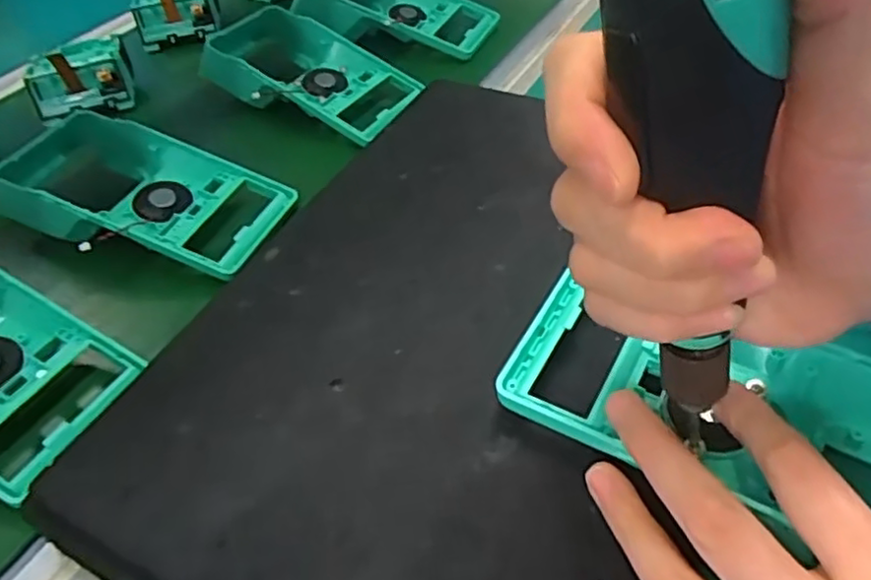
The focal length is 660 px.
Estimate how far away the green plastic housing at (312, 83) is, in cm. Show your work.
Edge pixels: (210, 36), (403, 108)
Actual span ~ 16.6 cm
Apparent span = sqrt((403 - 210)**2 + (108 - 36)**2) = 206 px
Distance = focal length * actual span / apparent span = 660 * 16.6 / 206 = 53.2 cm
